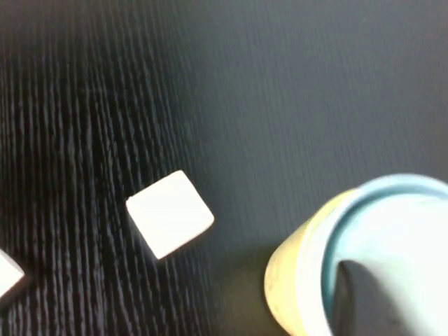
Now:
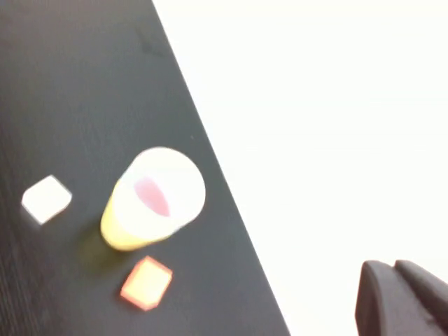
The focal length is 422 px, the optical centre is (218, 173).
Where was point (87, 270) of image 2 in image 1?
out of view
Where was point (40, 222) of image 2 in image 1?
[157, 256]
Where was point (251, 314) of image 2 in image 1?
out of view
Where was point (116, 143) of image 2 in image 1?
[305, 119]
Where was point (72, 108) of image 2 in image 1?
[236, 53]
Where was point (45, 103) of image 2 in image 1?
[193, 43]
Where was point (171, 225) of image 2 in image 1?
out of view
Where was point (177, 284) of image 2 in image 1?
out of view
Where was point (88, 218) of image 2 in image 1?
[241, 256]
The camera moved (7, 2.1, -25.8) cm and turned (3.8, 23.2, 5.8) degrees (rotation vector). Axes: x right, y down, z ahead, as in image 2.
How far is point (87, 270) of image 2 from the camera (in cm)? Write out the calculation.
In image 1: out of view, so can't triangulate
Depth ≈ 48.6 cm
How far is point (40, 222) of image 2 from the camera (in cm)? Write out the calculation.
In image 1: (157, 256)
Lens distortion: small
With the camera's turn undone = (157, 256) rotated by (-3.8, -23.2, -5.8) degrees = (-30, 318)
Parallax in y = 318 - 222 = 96 px
Pixels from centre = 318 - 173 = 145 px
Depth = (focal length · move down - pixels from centre · move ahead) / parallax = (422 · 2.1 - 145 · (-25.8)) / 96 = (886.2 - (-3741)) / 96 = 4627.2 / 96 = 48.2 cm
